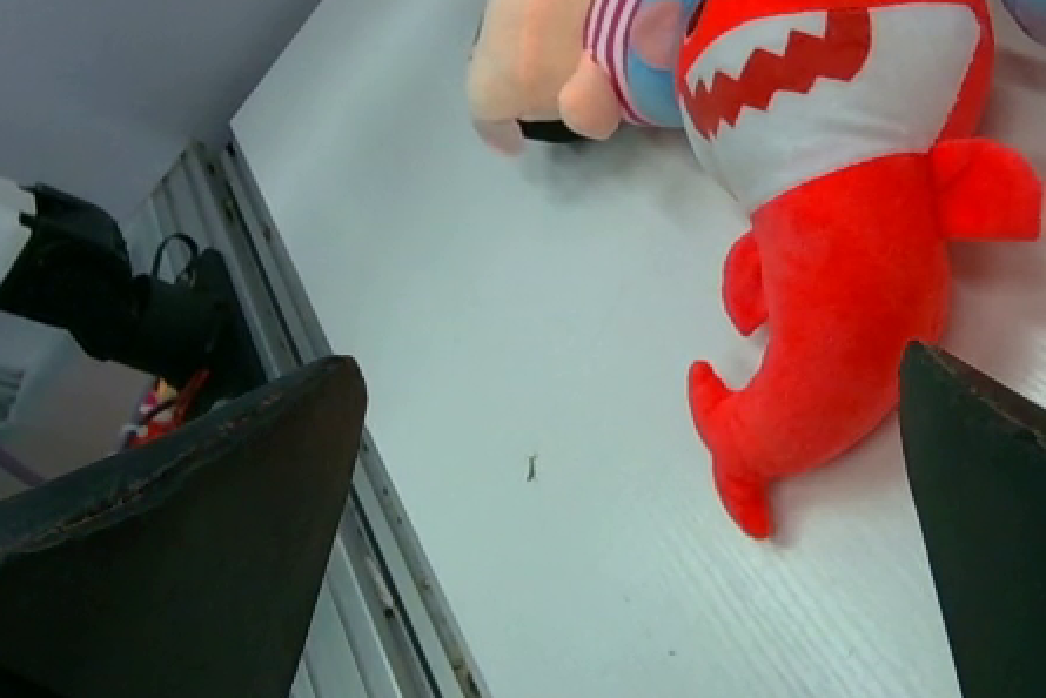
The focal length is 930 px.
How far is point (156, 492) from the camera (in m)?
0.09
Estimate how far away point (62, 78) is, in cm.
78.7
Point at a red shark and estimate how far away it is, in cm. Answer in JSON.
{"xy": [835, 55], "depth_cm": 29.6}
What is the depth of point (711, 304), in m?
0.40
